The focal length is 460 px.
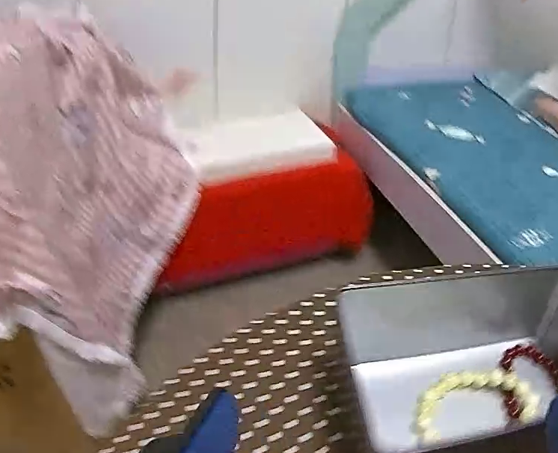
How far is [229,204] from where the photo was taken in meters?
1.177

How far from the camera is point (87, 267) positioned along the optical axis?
33.76 inches

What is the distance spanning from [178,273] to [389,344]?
1037 mm

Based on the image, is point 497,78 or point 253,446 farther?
point 497,78

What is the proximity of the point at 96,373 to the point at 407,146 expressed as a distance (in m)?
0.896

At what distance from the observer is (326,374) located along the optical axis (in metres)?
0.264

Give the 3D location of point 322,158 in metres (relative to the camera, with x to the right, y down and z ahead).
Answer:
(0.112, -0.183, 1.232)

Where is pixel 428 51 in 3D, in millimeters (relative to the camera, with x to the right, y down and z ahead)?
(488, -618, 1453)

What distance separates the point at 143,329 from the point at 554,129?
1.380m

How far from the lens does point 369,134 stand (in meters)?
1.270

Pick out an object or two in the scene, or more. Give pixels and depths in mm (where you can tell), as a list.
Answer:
- table (274, 360): 276 mm
- red bracelet (524, 379)
- pale bracelet (472, 398)

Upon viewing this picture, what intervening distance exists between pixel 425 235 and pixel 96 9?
1.092 m

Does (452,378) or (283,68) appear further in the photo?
(283,68)

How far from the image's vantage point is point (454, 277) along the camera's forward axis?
0.748 feet

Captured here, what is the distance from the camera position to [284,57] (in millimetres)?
1364

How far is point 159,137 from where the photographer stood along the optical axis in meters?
1.116

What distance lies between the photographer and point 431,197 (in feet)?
3.307

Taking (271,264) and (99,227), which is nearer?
(99,227)
